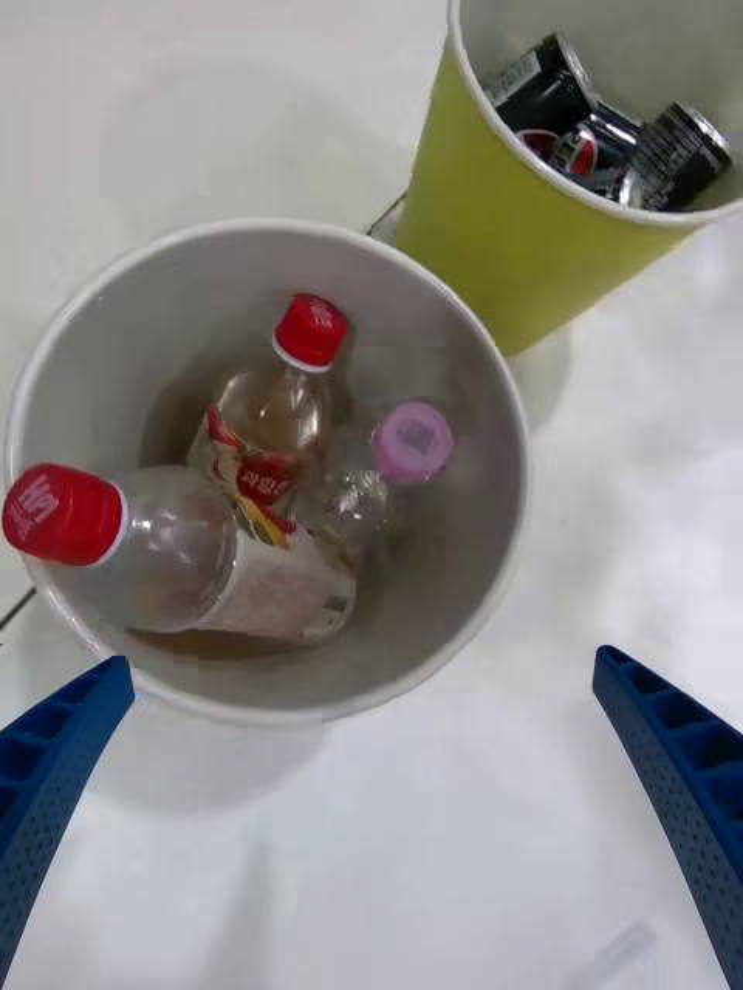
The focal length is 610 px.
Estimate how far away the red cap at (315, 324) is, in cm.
31.9
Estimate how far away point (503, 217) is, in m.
0.337
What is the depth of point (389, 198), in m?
0.517
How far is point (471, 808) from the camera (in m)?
0.449
